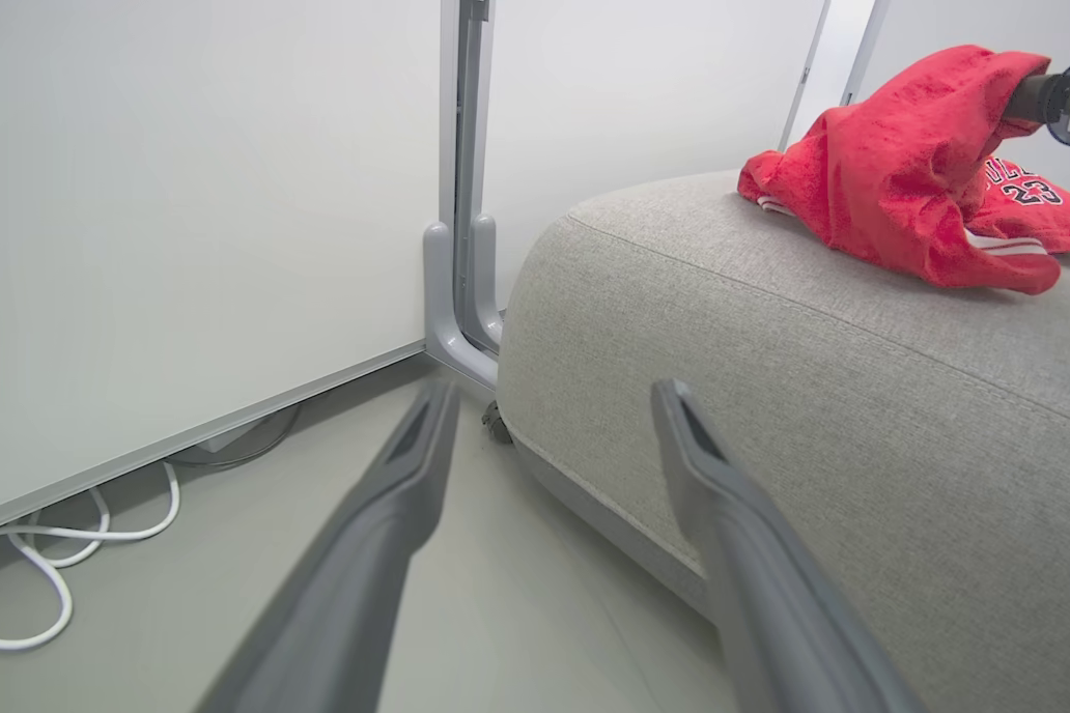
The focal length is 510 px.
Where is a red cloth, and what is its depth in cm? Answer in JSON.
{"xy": [877, 182], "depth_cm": 27.8}
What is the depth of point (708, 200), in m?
0.416
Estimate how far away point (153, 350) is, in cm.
45.2
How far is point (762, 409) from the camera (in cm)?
31.6
